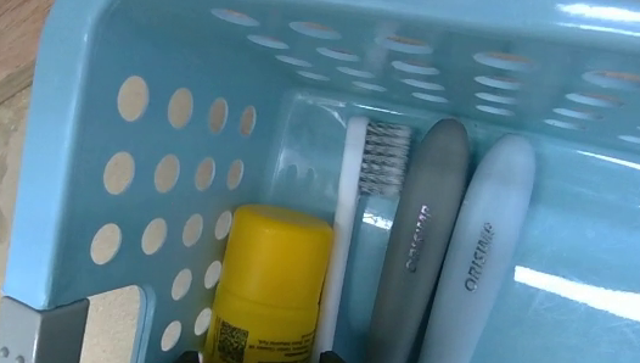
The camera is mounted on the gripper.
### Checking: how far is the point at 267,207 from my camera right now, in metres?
0.144 m.

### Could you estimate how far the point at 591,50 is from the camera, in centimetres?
7.0 cm.

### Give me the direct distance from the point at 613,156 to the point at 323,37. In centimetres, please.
8.5 cm.

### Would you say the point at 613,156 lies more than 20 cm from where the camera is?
No.

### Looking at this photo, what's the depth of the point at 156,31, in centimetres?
9.8 cm.

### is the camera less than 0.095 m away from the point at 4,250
No.

